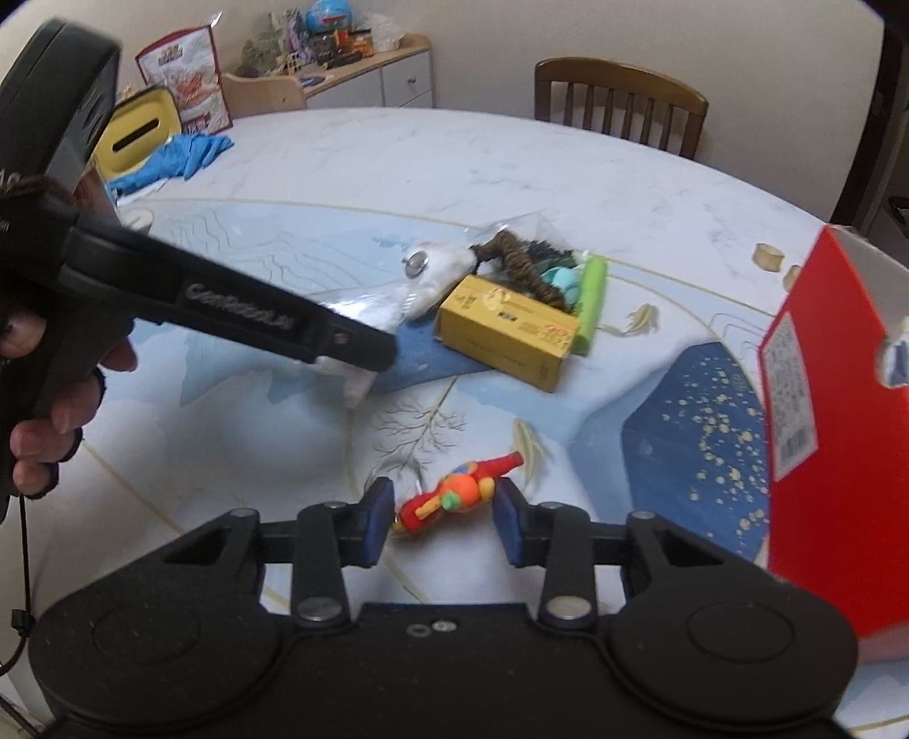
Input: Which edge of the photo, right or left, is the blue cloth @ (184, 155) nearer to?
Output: left
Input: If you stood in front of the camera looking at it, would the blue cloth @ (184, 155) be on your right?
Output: yes
